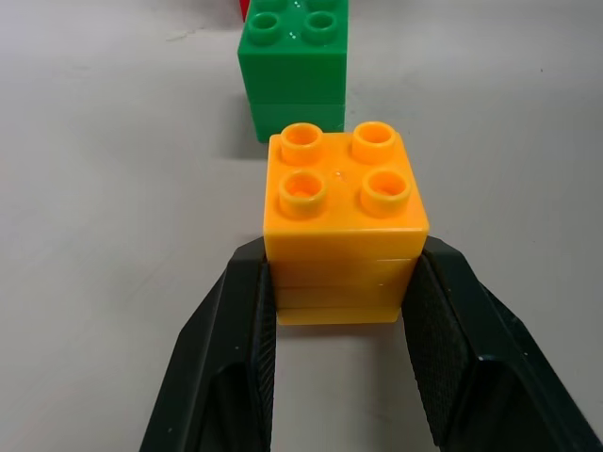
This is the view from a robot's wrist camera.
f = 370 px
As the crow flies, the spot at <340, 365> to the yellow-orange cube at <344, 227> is 1.6 inches.
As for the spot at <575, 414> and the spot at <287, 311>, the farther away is the spot at <287, 311>.
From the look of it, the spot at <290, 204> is 2.9 inches from the camera.
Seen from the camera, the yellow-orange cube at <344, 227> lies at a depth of 2.9 inches.
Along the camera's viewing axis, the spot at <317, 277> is 3.3 inches out.
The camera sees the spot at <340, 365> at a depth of 3.7 inches.
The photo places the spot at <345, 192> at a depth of 3.1 inches.
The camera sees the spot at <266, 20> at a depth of 4.4 inches.
